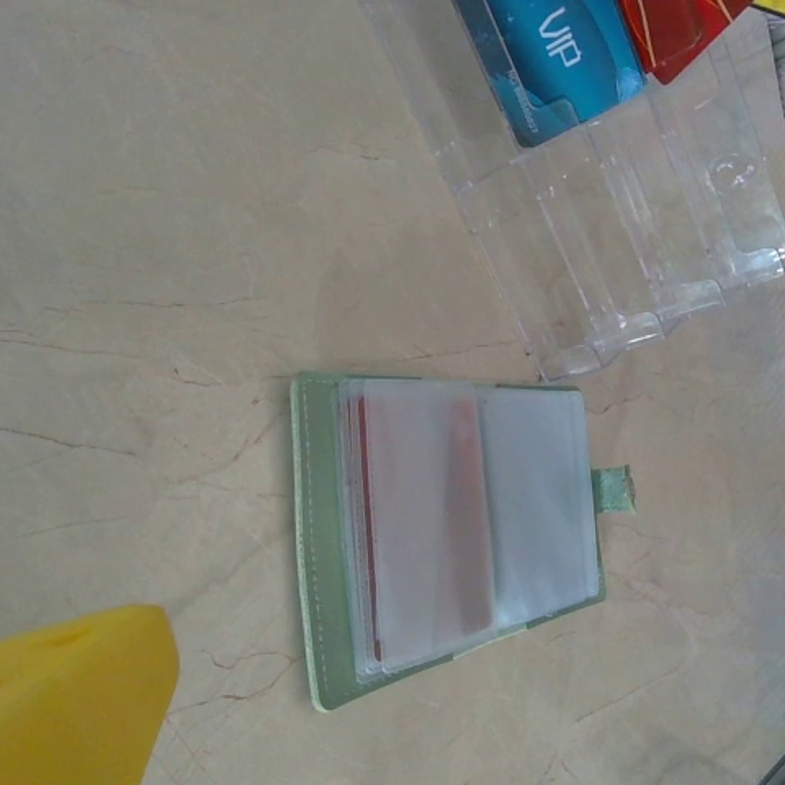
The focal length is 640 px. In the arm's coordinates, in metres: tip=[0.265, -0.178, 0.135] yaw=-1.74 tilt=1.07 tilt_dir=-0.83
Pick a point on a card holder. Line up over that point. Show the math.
Card holder: pixel (448, 532)
Going straight down, the gripper lands at: (158, 621)
Offset right in the image ≈ 0.092 m
Offset up in the image ≈ 0.029 m
Image right, in the arm's axes = (cos(yaw), sin(yaw)) = (cos(-1.74), sin(-1.74)) = (-0.168, -0.986)
Image up, in the arm's axes = (-sin(yaw), cos(yaw)) = (0.986, -0.168)
Move = offset right · image right + offset up · image up = 0.092 · (-0.168, -0.986) + 0.029 · (0.986, -0.168) = (0.013, -0.096) m
Target = tip + move = (0.265, -0.178) + (0.013, -0.096) = (0.278, -0.274) m
Length of the move = √(0.013² + (-0.096)²) = 0.097 m
Lined up before moving (within 0.02 m)? 0.097 ≥ 0.02, so no
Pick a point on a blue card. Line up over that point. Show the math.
Blue card: pixel (566, 49)
Going straight down, the gripper lands at: (158, 621)
Offset right in the image ≈ 0.106 m
Offset up in the image ≈ 0.224 m
Image right, in the arm's axes = (cos(yaw), sin(yaw)) = (cos(-1.74), sin(-1.74)) = (-0.168, -0.986)
Image up, in the arm's axes = (-sin(yaw), cos(yaw)) = (0.986, -0.168)
Move = offset right · image right + offset up · image up = 0.106 · (-0.168, -0.986) + 0.224 · (0.986, -0.168) = (0.203, -0.142) m
Target = tip + move = (0.265, -0.178) + (0.203, -0.142) = (0.468, -0.320) m
Length of the move = √(0.203² + (-0.142)²) = 0.248 m
Lined up before moving (within 0.02 m)? 0.248 ≥ 0.02, so no
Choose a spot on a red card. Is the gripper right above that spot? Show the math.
Red card: pixel (672, 28)
Going straight down, the gripper lands at: (158, 621)
Offset right in the image ≈ 0.130 m
Offset up in the image ≈ 0.229 m
Image right, in the arm's axes = (cos(yaw), sin(yaw)) = (cos(-1.74), sin(-1.74)) = (-0.168, -0.986)
Image up, in the arm's axes = (-sin(yaw), cos(yaw)) = (0.986, -0.168)
Move = offset right · image right + offset up · image up = 0.130 · (-0.168, -0.986) + 0.229 · (0.986, -0.168) = (0.204, -0.167) m
Target = tip + move = (0.265, -0.178) + (0.204, -0.167) = (0.469, -0.345) m
Length of the move = √(0.204² + (-0.167)²) = 0.264 m
Lined up (within 0.02 m)? 0.264 ≥ 0.02, so no
